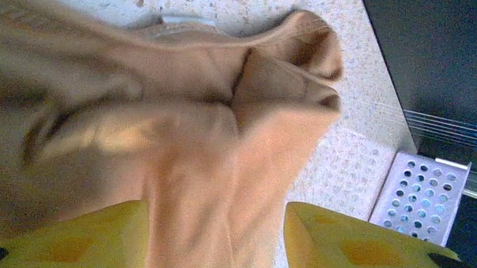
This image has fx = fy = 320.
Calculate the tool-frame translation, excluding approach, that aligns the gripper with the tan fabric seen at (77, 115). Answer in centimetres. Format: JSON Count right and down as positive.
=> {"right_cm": -4.0, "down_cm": -2.7}
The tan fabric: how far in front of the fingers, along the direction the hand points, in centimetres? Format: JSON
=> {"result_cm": 1.2}
